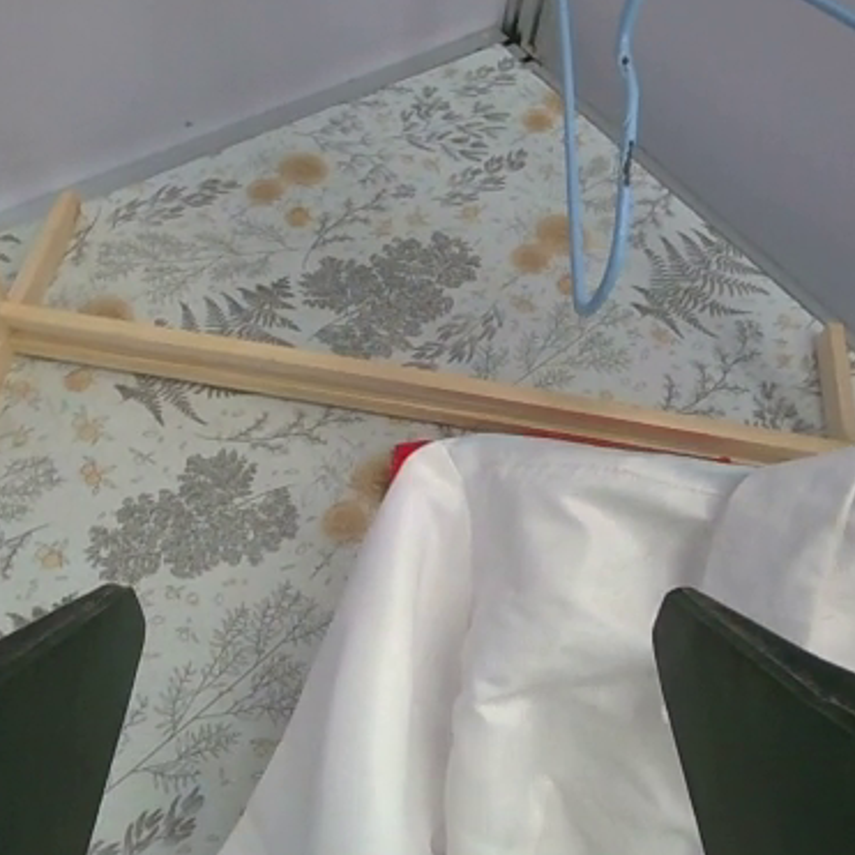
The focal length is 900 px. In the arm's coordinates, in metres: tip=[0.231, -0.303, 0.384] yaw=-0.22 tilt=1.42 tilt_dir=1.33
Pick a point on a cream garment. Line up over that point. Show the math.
Cream garment: pixel (462, 853)
Where the gripper would land: (327, 852)
Error right in the picture: about 0.057 m
Error up in the picture: about 0.005 m
Picture right, in the arm's axes = (cos(yaw), sin(yaw)) = (cos(-0.22), sin(-0.22)) = (0.976, -0.218)
Picture up, in the arm's axes = (-sin(yaw), cos(yaw)) = (0.218, 0.976)
Move = error right * picture right + error up * picture up = 0.057 * (0.976, -0.218) + 0.005 * (0.218, 0.976) = (0.057, -0.008) m
New position = tip + move = (0.231, -0.303) + (0.057, -0.008) = (0.288, -0.311) m
Distance to move = sqrt(0.057^2 + (-0.008)^2) = 0.058 m
Lined up already (within 0.02 m)? 0.058 >= 0.02, so no
